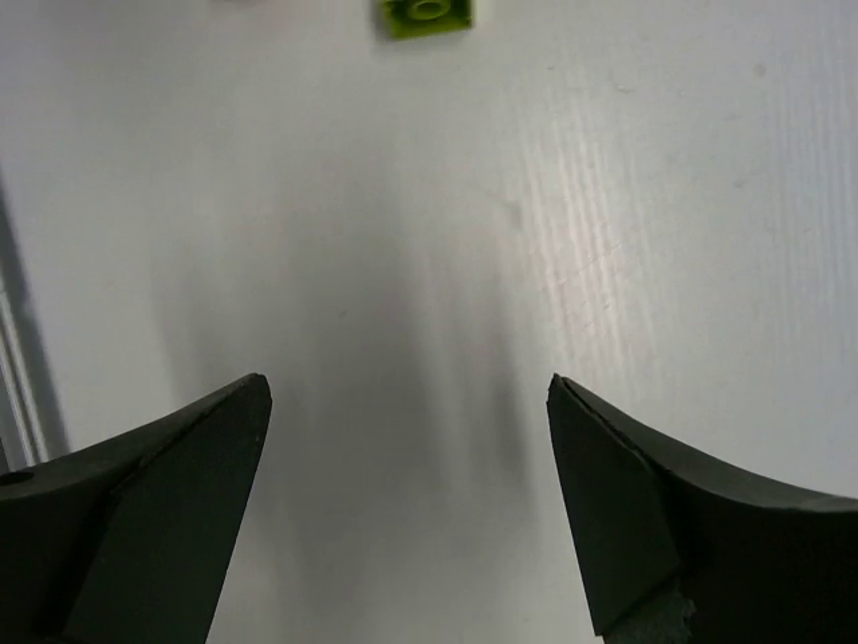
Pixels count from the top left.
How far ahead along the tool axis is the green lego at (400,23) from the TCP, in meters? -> 0.127 meters
